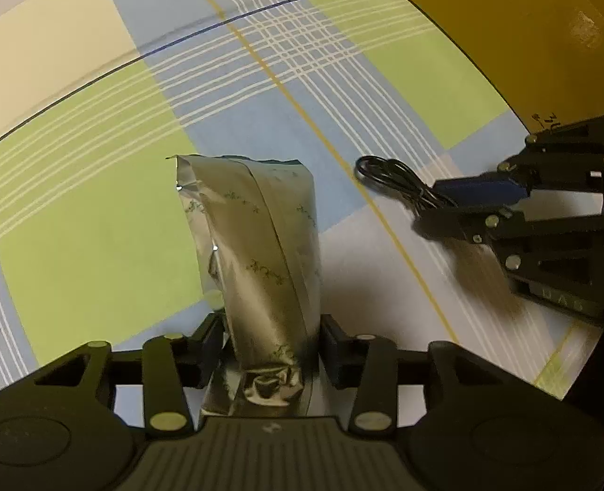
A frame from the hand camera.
The camera is separated from the point at 243,115 by 207 mm.
The camera sees the point at 513,30 at a depth of 193 mm.
Along the camera's viewing axis, the point at 343,322 is 189 mm out.
The distance between the camera and the point at 61,168 comes out to 178 mm.
In this image, the depth of the point at 26,106 is roughly 180 mm.
Between the point at 61,168 and the point at 368,145, the distance is 198 mm.
From the point at 513,30 to the point at 343,322 it is 248 mm.
